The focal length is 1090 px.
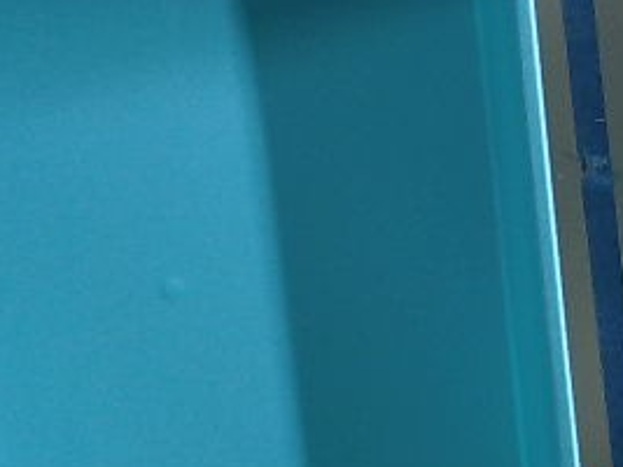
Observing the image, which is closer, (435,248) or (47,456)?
(435,248)

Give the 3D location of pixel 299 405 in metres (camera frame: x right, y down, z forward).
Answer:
(-0.004, 0.058, 0.364)

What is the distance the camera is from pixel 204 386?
14.50 inches

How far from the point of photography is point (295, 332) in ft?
1.188

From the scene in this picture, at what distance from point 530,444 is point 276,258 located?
0.102 m

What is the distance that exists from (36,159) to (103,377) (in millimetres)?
77

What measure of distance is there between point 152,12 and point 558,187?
14.4cm

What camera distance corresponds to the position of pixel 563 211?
348mm

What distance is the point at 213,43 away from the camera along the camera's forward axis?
35.8cm

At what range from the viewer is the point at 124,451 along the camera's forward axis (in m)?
0.374

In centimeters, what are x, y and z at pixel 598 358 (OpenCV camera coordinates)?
(9.4, 4.1, 35.0)

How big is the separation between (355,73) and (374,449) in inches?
4.91

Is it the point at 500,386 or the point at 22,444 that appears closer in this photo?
the point at 500,386

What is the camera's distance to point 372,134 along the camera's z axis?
1.159 feet

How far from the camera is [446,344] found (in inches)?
13.99

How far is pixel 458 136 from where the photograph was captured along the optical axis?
1.147 ft

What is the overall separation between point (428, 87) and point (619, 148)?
0.064 meters

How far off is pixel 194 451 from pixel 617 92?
184mm

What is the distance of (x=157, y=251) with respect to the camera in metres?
0.367

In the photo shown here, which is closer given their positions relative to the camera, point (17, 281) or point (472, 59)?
point (472, 59)

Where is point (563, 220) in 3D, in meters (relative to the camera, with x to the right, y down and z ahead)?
(0.081, -0.004, 0.348)
